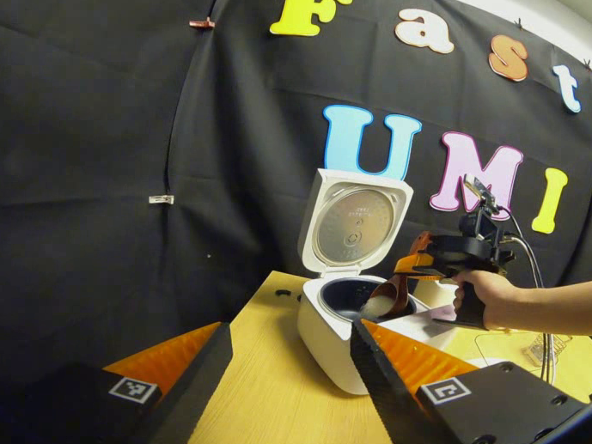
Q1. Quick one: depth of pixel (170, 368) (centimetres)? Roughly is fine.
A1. about 9 centimetres

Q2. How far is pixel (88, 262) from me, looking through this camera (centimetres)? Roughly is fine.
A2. about 61 centimetres

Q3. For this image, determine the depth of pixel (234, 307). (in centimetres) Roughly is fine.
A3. about 106 centimetres

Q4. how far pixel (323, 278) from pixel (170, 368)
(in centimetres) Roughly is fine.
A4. about 53 centimetres

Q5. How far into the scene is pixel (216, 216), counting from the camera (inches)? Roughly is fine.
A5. about 38 inches

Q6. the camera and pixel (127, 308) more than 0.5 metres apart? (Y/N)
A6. Y

